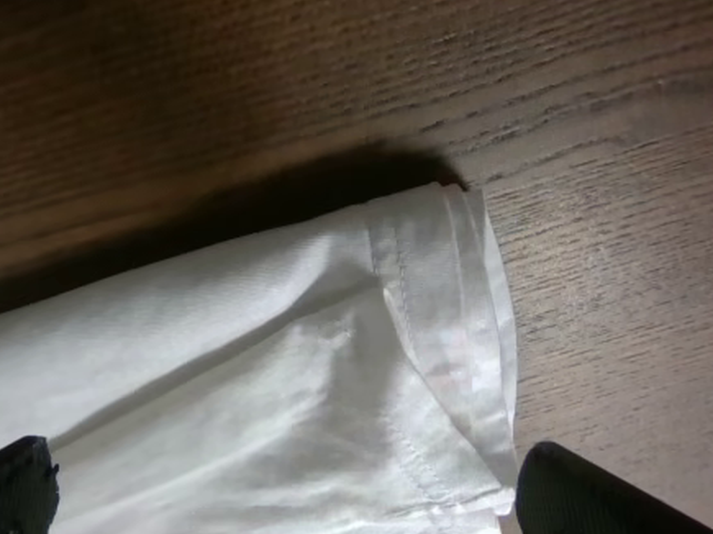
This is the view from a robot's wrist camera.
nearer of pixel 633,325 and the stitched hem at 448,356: the stitched hem at 448,356
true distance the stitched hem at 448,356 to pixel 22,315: 11.2 centimeters
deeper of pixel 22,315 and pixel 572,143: pixel 572,143
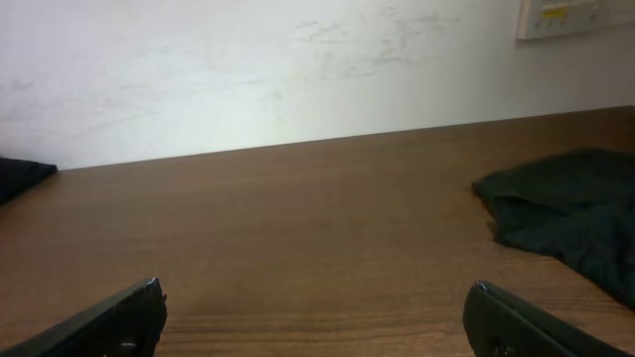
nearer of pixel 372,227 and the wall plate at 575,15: pixel 372,227
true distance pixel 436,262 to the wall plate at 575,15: 50.3 centimeters
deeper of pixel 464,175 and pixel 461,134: pixel 461,134
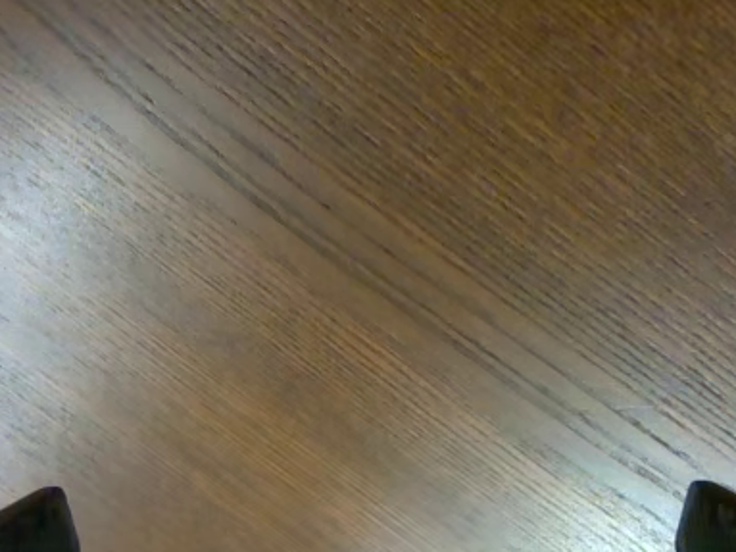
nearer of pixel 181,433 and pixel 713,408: pixel 713,408
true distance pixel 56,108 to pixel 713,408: 19.1 centimeters
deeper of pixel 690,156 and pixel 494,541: pixel 494,541
